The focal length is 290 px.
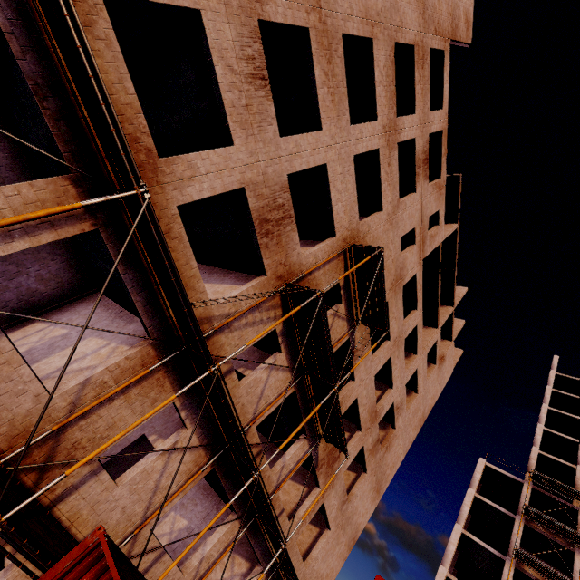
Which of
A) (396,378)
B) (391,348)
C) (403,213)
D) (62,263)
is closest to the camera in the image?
(62,263)

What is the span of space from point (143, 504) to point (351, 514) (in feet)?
49.9

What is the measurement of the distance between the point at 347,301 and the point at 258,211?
6.56 metres

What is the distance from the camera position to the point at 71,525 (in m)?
6.71

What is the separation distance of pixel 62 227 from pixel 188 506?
53.9 feet

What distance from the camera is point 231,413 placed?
733cm

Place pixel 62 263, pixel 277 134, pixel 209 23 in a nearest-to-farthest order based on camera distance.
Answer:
pixel 209 23, pixel 277 134, pixel 62 263

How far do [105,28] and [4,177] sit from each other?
8.43m

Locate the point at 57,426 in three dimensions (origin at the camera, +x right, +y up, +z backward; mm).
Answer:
(-4791, -2811, -5977)

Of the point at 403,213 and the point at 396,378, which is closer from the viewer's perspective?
the point at 403,213

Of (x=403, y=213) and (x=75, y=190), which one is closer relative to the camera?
(x=75, y=190)

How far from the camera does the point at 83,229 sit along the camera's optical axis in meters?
5.93

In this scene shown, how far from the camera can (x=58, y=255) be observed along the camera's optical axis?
12008mm

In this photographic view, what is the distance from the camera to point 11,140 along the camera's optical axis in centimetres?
1050

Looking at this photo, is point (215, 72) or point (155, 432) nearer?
point (215, 72)

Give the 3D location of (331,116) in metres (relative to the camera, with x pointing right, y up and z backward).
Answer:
(1.51, 6.35, -10.61)

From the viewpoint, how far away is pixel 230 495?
1026cm

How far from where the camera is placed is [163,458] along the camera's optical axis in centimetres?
812

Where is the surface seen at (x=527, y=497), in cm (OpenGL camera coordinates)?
(2321, -2021, -2830)

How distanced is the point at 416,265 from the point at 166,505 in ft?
57.4

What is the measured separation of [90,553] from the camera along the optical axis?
4.94 m

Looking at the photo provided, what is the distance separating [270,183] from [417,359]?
1857cm

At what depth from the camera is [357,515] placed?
61.9 ft
